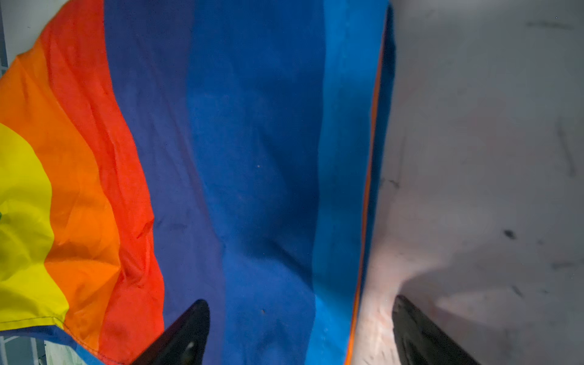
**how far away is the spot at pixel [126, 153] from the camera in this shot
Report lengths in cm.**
15.7 centimeters

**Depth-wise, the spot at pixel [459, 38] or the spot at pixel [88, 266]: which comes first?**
the spot at pixel [459, 38]

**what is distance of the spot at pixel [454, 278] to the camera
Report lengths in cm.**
8.5 centimeters

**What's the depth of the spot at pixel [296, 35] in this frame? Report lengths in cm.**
8.8 centimeters

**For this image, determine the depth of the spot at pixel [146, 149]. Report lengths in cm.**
14.4 centimeters

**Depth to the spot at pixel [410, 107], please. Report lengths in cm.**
8.7 centimeters

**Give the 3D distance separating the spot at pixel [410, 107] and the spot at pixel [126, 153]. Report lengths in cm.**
19.3 centimeters

